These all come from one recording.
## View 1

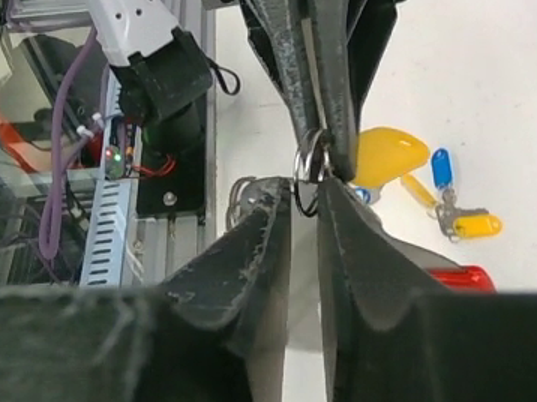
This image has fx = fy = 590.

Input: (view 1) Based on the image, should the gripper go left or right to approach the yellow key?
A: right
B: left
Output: A
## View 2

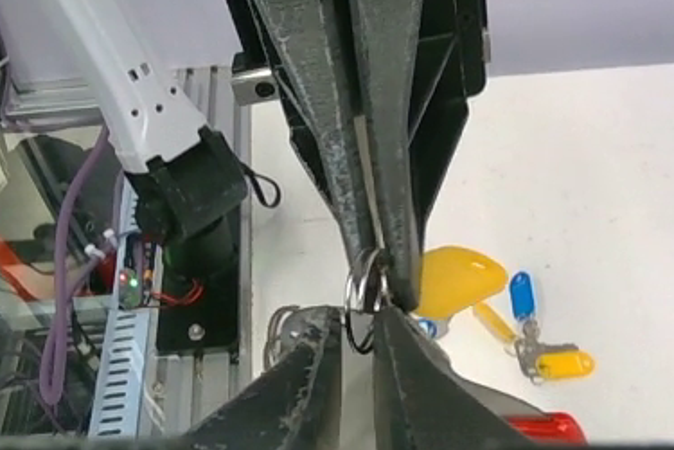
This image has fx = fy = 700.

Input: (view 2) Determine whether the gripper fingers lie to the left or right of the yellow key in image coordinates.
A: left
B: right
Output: A
